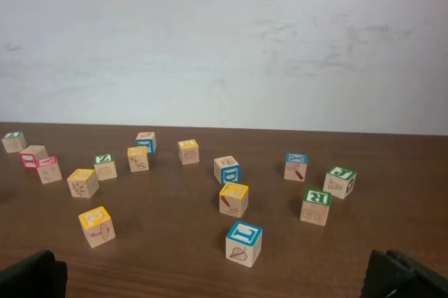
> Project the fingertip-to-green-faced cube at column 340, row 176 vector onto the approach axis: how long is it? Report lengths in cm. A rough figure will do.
It's 30 centimetres.
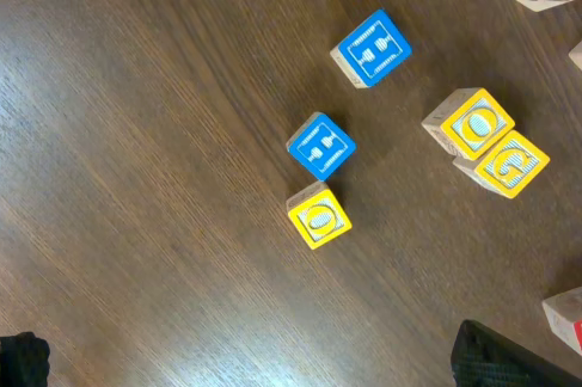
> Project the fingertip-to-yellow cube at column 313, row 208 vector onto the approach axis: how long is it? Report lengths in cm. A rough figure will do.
It's 15 centimetres.
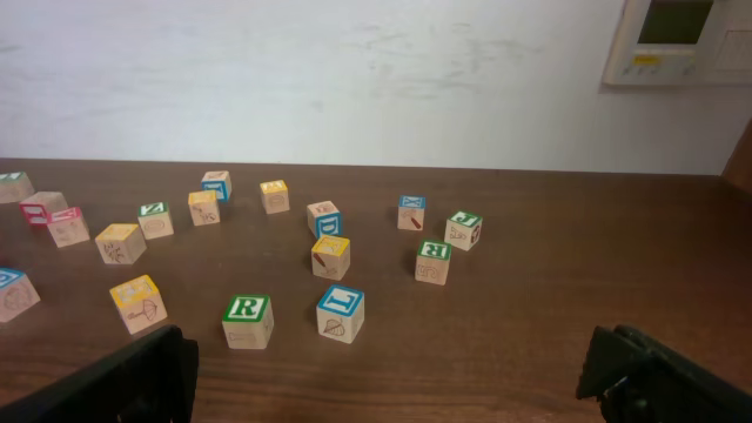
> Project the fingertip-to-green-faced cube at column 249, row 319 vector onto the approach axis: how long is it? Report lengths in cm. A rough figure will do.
It's 16 centimetres.
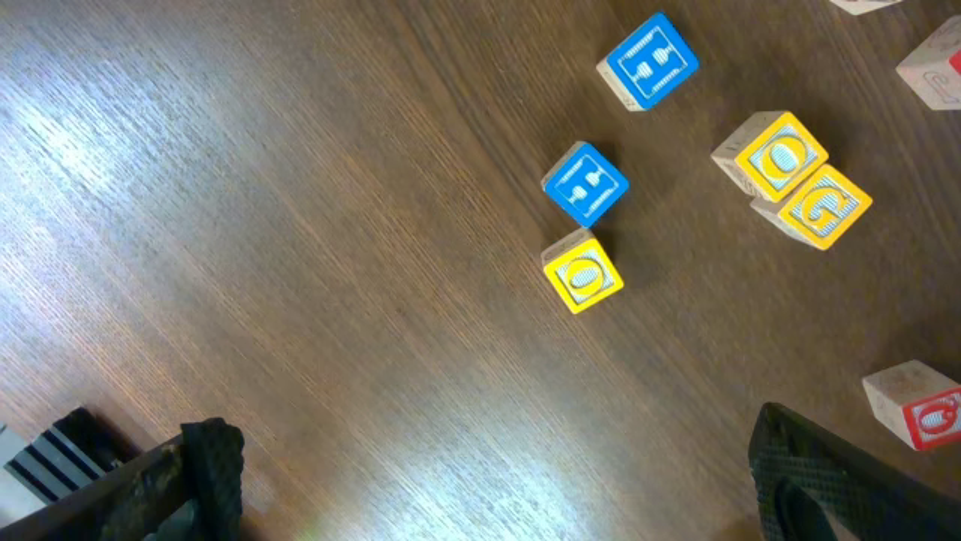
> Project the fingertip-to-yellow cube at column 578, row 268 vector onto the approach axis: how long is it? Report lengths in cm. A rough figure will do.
It's 15 centimetres.
